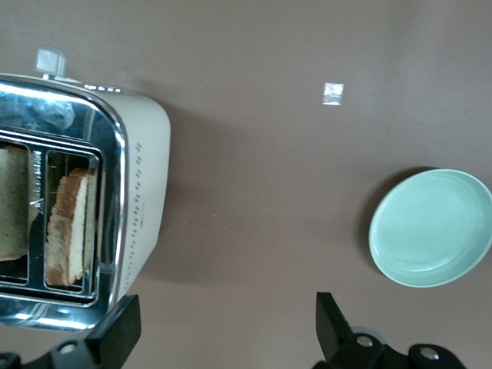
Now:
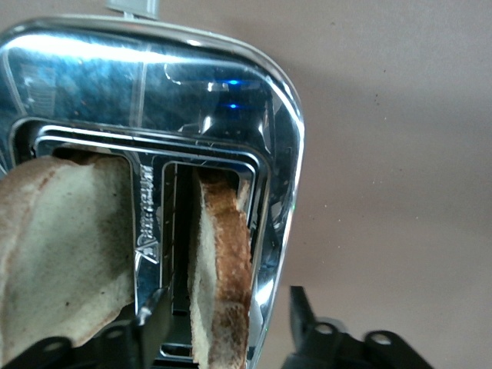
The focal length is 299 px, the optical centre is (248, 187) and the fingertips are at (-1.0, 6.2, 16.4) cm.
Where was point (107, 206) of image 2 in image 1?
[16, 178]
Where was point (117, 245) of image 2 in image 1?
[23, 207]
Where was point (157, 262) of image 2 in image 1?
[42, 213]
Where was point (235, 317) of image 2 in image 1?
[63, 224]
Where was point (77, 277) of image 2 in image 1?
out of view
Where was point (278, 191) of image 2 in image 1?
[110, 169]
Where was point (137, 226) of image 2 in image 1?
[31, 189]
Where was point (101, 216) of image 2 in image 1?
[10, 182]
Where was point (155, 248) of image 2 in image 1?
[42, 204]
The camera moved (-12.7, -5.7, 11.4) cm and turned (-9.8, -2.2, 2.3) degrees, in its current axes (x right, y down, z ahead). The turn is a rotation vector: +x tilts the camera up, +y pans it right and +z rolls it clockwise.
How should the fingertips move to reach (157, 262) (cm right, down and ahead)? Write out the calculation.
In image 1: (42, 213)
Lens distortion: small
Without the rotation = (42, 213) rotated by (9.8, 2.2, -2.3) degrees = (59, 170)
Disparity in x = 59 - 157 = -98 px
Pixels from centre = 59 - 248 = -189 px
Depth = (focal length * move right - pixels from centre * move ahead) / disparity = (299 * (-12.7) - (-189) * 11.4) / (-98) = (-3797.3 - (-2154.6)) / (-98) = -1642.7 / (-98) = 16.8 cm
Right of the camera = (x - centre x) * depth / focal length = (157 - 248) * 16.8 / 299 = -5.1 cm
Down from the camera = (y - centre y) * depth / focal length = (262 - 187) * 16.8 / 299 = 4.2 cm
Offset = (right, down, depth) - fingertips = (-5.1, 4.2, 16.8) - (-1.0, 6.2, 16.4) = (-4.1, -2.0, 0.4) cm
Between the fingers? no
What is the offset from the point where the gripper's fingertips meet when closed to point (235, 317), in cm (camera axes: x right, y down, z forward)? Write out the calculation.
In image 1: (63, 224)
Lens distortion: small
Without the rotation = (63, 224) rotated by (9.8, 2.2, -2.3) degrees = (81, 179)
Disparity in x = 81 - 235 = -154 px
Pixels from centre = 81 - 248 = -167 px
Depth = (focal length * move right - pixels from centre * move ahead) / disparity = (299 * (-12.7) - (-167) * 11.4) / (-154) = (-3797.3 - (-1903.8)) / (-154) = -1893.5 / (-154) = 12.3 cm
Right of the camera = (x - centre x) * depth / focal length = (235 - 248) * 12.3 / 299 = -0.5 cm
Down from the camera = (y - centre y) * depth / focal length = (317 - 187) * 12.3 / 299 = 5.3 cm
Offset = (right, down, depth) - fingertips = (-0.5, 5.3, 12.3) - (-1.0, 6.2, 16.4) = (0.5, -0.9, -4.1) cm
Between the fingers? maybe
